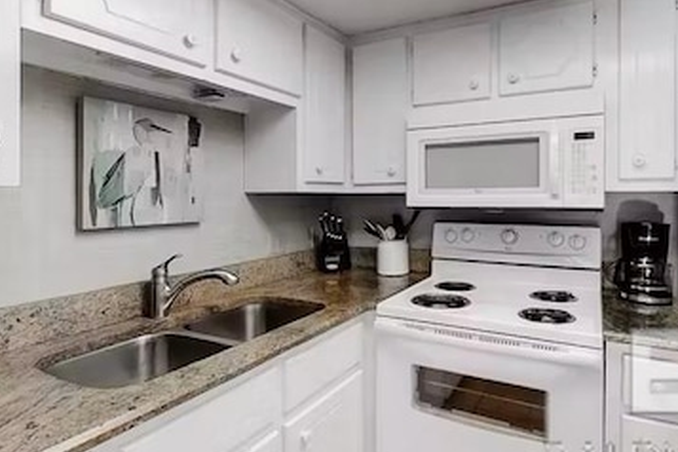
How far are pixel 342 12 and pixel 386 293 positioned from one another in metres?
1.27

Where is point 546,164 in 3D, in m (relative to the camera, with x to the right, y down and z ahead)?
(0.81, -0.24, 1.60)

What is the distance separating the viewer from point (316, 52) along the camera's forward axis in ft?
6.63

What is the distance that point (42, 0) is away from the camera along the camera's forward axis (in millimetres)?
1111

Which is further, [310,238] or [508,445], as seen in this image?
[310,238]

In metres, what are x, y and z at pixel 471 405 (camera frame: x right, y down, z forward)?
(0.48, 0.62, 1.57)

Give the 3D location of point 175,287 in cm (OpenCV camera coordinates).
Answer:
(-56, 20, 173)

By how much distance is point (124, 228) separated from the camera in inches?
67.8

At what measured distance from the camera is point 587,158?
5.02 feet

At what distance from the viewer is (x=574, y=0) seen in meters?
1.57

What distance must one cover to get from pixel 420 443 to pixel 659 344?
2.84 ft

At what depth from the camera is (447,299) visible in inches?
69.4

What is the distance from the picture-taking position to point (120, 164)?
1.68 meters

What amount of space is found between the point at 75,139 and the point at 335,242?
4.26 ft

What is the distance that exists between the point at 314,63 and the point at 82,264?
120 cm

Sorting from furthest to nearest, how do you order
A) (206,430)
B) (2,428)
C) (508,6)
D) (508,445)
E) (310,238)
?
(310,238) > (508,6) > (508,445) > (206,430) > (2,428)

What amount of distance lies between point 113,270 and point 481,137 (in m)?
1.45

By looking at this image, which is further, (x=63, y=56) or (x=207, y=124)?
(x=207, y=124)

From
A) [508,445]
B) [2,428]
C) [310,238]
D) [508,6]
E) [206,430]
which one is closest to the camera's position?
[2,428]

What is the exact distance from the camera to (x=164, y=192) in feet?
6.02

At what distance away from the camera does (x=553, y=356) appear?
4.33ft

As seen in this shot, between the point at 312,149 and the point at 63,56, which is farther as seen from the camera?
the point at 312,149

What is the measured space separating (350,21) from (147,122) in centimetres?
100
